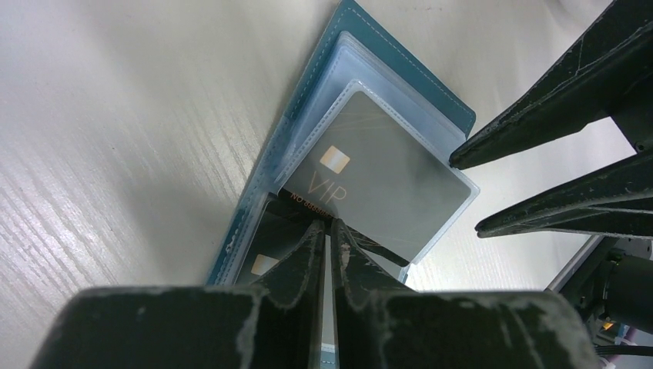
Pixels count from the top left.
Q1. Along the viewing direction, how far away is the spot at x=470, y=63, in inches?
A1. The depth is 7.9 in.

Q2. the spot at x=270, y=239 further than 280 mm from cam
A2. No

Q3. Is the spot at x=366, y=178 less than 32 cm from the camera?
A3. Yes

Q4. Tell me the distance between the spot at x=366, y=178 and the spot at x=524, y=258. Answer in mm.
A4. roughly 183 mm

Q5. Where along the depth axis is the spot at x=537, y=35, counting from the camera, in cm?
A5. The spot at x=537, y=35 sits about 23.4 cm away.

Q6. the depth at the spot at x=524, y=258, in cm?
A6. Close to 25.5 cm.

